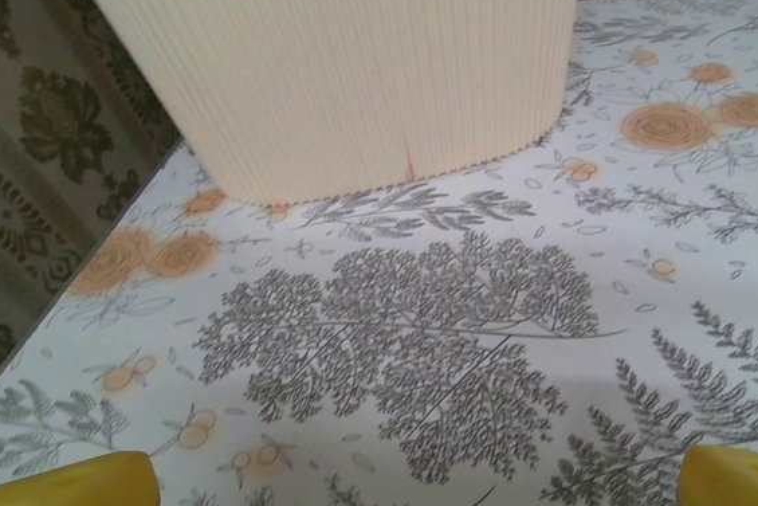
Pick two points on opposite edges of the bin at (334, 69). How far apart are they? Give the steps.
Physical size ≈ 18.7 cm
Opposite edges: (148, 81), (565, 81)
Apparent size = 565 - 148 = 417 px
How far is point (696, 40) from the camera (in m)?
0.30
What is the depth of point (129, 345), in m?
0.22
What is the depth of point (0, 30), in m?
0.29
